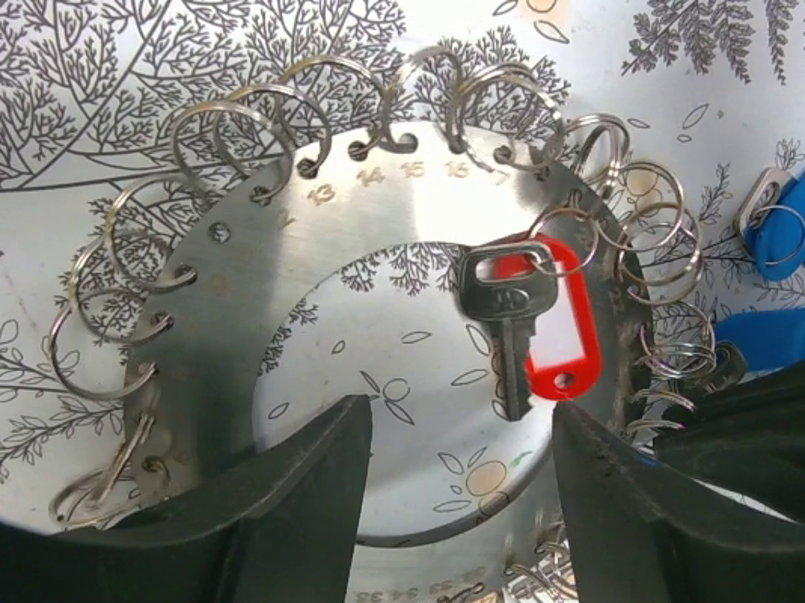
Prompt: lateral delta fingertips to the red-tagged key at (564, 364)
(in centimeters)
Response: right 2.9 cm

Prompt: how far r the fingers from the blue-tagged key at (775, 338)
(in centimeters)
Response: 11.3 cm

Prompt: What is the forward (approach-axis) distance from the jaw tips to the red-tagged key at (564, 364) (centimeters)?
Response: 1.8 cm

